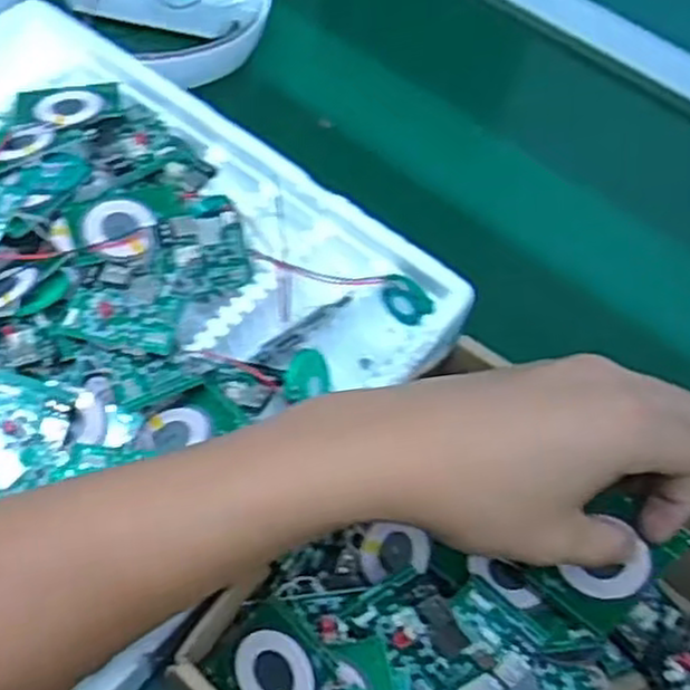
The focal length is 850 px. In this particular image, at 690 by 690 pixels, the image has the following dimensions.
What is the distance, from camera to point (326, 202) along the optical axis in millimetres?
467

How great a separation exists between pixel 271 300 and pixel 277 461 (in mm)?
167

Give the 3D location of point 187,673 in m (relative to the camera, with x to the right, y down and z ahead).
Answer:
(-0.061, 0.126, 0.317)

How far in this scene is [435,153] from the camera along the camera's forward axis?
871 mm

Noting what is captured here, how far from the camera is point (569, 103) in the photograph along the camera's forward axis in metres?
0.807

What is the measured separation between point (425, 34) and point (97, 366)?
56.1 centimetres

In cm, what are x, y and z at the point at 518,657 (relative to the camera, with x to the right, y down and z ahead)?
(7.5, 13.9, 39.0)

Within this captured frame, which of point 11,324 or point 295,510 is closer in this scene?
point 295,510

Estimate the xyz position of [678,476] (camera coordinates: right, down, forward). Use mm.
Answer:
(128, 52, 353)

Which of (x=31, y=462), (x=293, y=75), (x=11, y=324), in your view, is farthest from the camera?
(x=293, y=75)

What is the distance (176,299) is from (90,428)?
3.04 inches

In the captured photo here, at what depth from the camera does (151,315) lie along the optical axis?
40.9cm

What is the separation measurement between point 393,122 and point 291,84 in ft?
0.350

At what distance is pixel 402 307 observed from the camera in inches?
18.41

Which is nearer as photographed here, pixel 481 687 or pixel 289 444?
pixel 289 444

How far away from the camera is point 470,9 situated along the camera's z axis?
0.804 m

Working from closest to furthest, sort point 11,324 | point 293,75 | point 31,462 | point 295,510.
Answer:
point 295,510, point 31,462, point 11,324, point 293,75

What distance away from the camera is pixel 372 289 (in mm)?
459

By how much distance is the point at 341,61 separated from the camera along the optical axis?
0.852 meters

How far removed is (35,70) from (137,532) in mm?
333

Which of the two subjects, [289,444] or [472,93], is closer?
[289,444]

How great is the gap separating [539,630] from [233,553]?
171 millimetres

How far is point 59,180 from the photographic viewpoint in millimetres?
439
